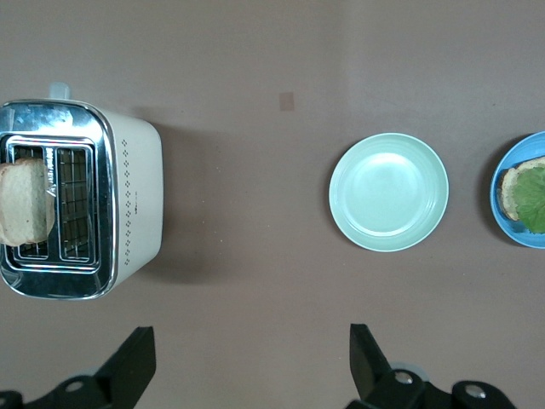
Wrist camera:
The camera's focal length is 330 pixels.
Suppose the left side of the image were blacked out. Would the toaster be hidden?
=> yes
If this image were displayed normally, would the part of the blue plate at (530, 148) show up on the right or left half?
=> right
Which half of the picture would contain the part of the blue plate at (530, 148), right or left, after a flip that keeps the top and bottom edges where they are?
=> left
